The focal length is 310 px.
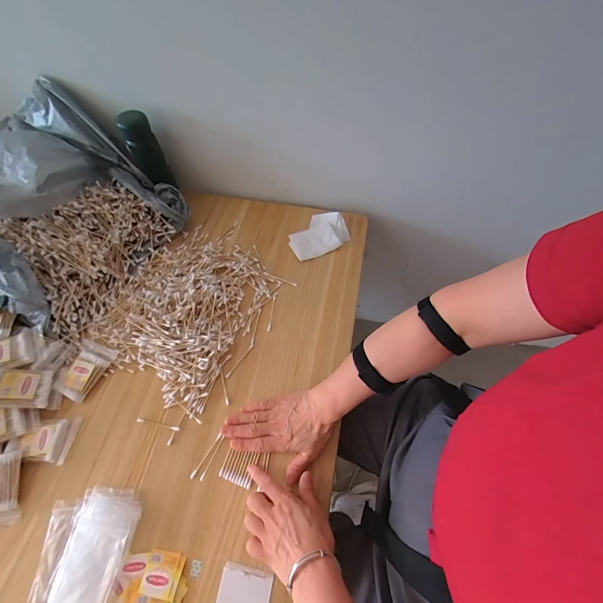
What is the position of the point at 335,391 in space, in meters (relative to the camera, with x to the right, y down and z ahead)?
(0.045, 0.119, 0.411)

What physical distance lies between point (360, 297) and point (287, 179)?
1.357ft

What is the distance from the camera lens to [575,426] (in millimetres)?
175

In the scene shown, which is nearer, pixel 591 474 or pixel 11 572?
pixel 591 474

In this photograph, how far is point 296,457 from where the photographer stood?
43.1 cm

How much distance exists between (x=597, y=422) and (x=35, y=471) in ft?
2.005

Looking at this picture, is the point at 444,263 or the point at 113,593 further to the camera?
the point at 444,263

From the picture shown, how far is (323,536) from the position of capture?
1.146 feet

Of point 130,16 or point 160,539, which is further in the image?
point 130,16

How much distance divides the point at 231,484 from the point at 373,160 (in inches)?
21.12

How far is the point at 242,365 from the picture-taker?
1.660ft

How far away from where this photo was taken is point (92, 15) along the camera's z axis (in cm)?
48.7

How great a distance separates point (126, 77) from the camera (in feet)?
1.834

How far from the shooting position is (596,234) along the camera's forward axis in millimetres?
214

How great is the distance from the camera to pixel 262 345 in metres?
0.521

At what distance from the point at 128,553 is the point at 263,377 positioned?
0.270 metres

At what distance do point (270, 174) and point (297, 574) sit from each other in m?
0.606

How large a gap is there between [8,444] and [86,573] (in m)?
0.204

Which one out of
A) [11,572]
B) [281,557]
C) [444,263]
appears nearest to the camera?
[281,557]

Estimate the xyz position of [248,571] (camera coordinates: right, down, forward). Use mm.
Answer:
(-64, 331, 382)

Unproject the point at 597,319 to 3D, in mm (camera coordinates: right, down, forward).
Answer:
(206, 13, 217)

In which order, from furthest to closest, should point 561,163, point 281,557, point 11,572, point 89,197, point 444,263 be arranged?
point 444,263 > point 89,197 > point 561,163 > point 11,572 > point 281,557

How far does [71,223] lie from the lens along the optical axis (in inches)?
22.02
